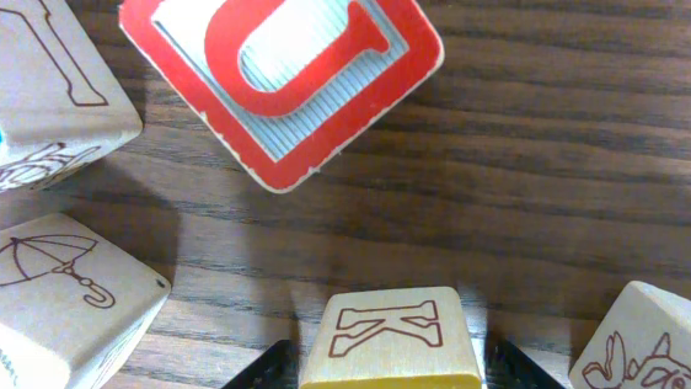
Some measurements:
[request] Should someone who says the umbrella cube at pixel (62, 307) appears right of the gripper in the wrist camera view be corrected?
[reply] yes
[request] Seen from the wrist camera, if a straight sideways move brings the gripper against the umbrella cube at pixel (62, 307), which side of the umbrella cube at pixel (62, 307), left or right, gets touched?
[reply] right
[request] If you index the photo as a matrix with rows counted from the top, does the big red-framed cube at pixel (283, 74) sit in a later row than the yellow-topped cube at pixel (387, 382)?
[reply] no
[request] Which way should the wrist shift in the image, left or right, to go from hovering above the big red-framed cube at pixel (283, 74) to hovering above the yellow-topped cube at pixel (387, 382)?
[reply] right
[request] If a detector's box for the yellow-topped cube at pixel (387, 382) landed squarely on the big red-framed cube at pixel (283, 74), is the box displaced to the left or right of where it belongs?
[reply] left
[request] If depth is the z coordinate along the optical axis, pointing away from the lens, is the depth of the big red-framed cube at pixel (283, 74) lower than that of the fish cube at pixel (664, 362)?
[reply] yes
